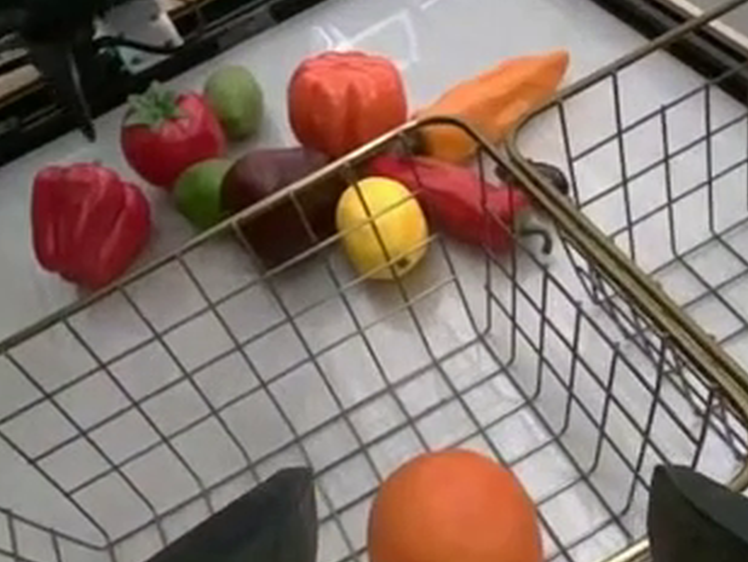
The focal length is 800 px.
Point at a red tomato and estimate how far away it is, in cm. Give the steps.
Pixel: (173, 134)
Opposite edges: (127, 156), (207, 107)
Size in the image = √((207 - 127)² + (156 - 107)²) = 94 px
True size ≈ 6.4 cm
Distance = focal length · true size / size in the image = 800 · 6.4 / 94 = 54.5 cm
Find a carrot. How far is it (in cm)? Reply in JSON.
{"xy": [490, 100], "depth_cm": 51.4}
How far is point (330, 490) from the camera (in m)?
0.407
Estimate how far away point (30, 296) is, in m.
0.556
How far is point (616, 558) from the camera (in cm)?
22.7
